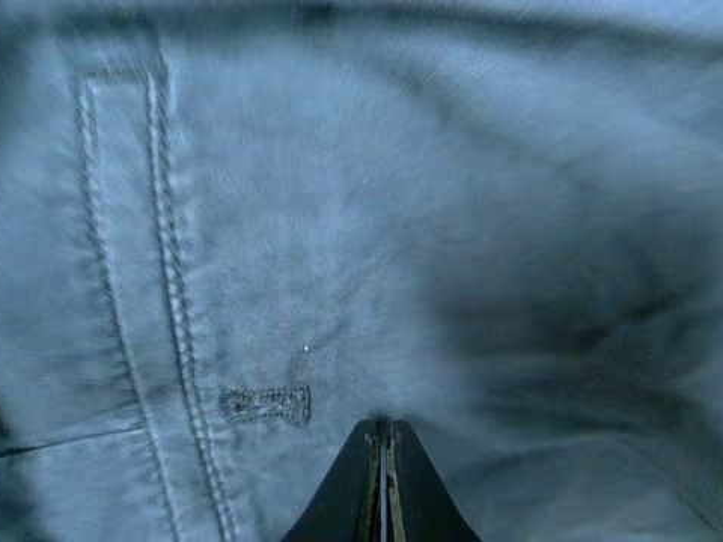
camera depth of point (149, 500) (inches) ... 4.4
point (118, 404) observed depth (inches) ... 4.1
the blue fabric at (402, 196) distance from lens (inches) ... 3.8
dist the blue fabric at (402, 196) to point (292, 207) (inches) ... 0.9
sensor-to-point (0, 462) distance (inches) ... 4.2
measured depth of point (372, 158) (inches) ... 3.8
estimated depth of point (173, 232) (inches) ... 3.7
